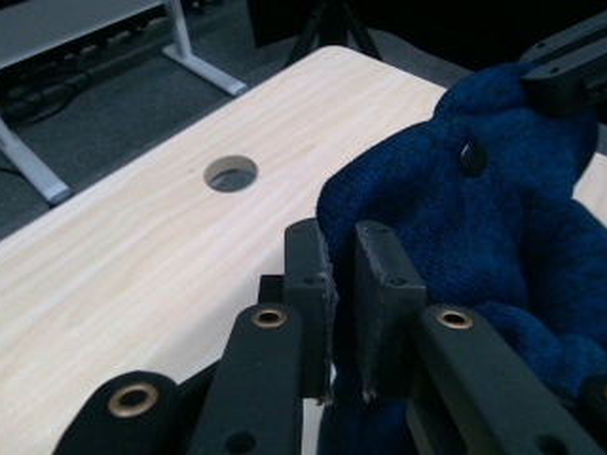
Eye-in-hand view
What is the distance between the camera and the dark button @ [469, 158]? [metres] Digits only.
=> 0.137
How much distance lies between the dark button @ [469, 158] and the spot at [97, 67], point to point? [metres] Digits only.
=> 2.028
How far is it from the spot at [139, 21] over to the spot at [97, 118]? [metres] Digits only.
=> 0.673
Give the depth of the spot at [29, 143] relative to the camera. [metres] Digits only.
=> 1.480
please estimate depth for the spot at [139, 21]
[metres] Digits only.
=> 1.938
How much greater is the camera distance to the spot at [446, 209] than to the spot at [230, 393]? [metres] Digits only.
=> 0.058
Which of these two is further from the camera: the spot at [97, 67], the spot at [492, 264]?
=> spot at [97, 67]
